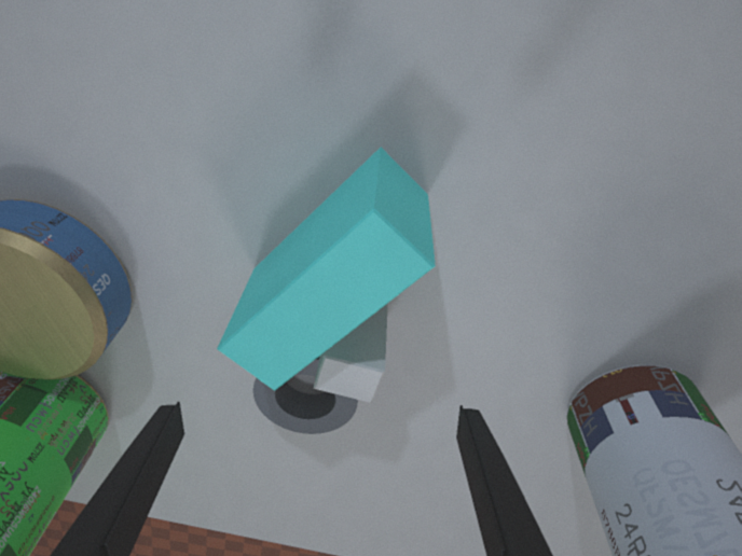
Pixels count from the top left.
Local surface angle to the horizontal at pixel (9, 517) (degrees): 90
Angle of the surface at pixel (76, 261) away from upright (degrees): 1
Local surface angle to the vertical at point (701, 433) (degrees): 0
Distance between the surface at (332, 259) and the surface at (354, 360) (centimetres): 5.7
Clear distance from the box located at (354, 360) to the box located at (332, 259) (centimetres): 0.6
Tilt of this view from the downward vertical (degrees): 32
